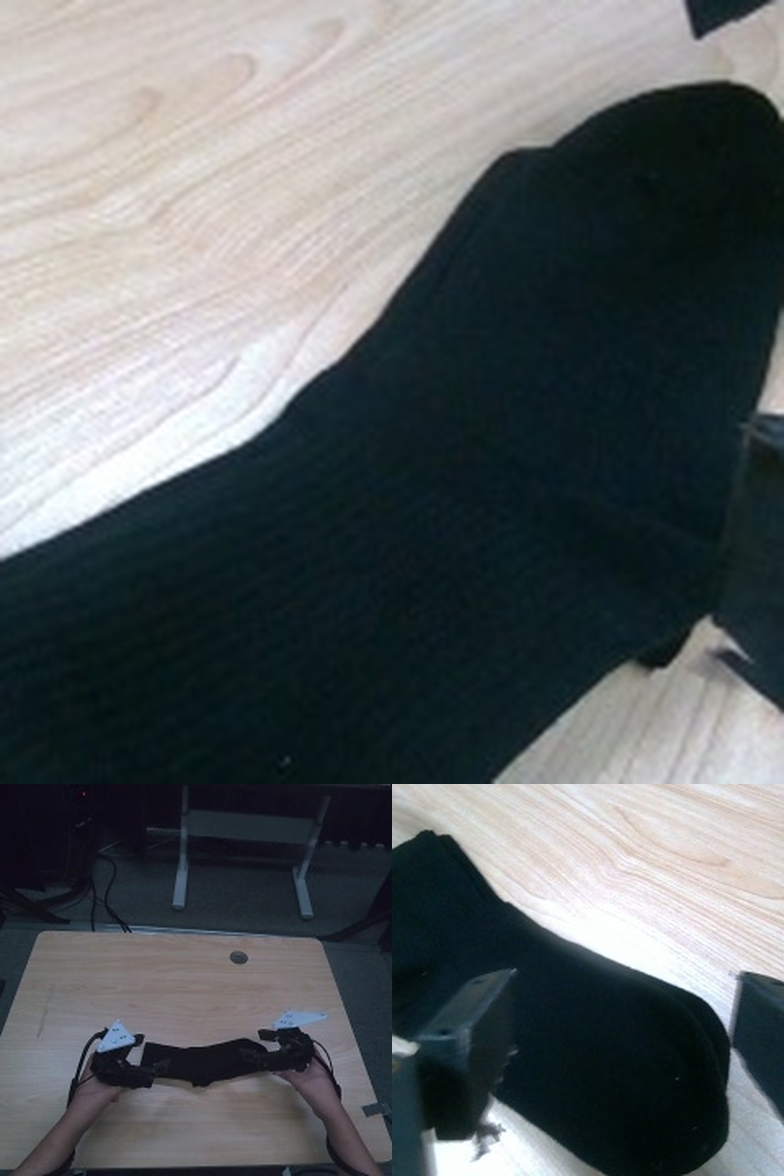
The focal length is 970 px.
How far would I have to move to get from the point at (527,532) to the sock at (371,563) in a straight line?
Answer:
3.5 cm
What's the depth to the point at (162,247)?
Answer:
24.0 cm
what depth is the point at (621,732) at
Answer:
18.0 cm
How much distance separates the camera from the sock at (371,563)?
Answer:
18.1 cm
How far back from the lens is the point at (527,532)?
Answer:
19.8 cm
